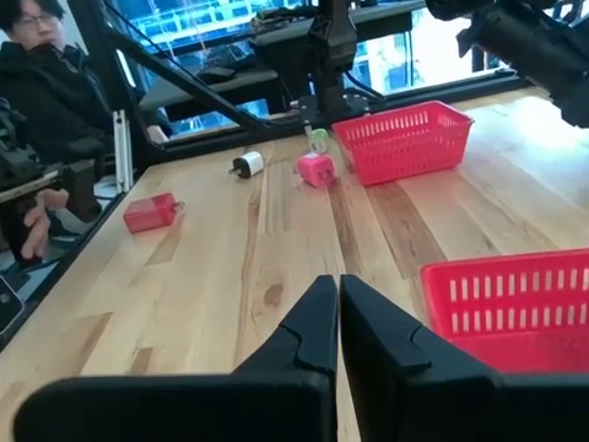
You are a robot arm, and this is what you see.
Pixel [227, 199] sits 54.7 cm from the camera.
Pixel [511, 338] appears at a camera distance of 25.4 cm.
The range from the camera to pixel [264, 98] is 104.9 cm.
